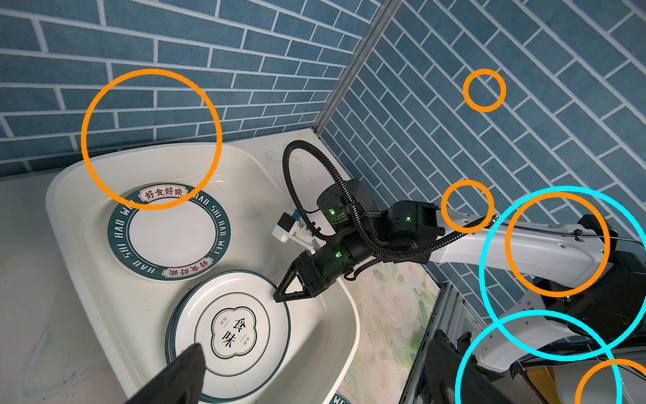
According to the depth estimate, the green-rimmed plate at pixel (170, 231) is 40 centimeters from the camera.
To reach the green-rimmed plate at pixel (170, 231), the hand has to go left.
